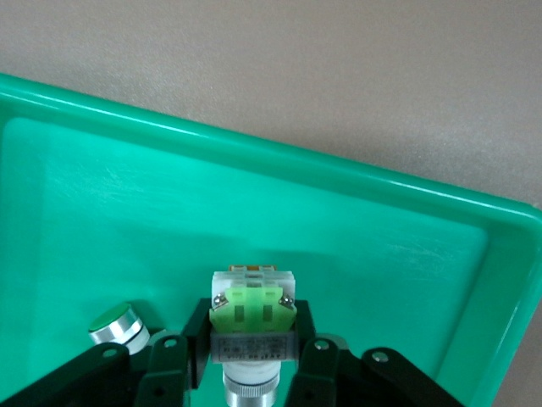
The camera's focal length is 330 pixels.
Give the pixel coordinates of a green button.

[251, 326]

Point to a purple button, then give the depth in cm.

Not in this picture.

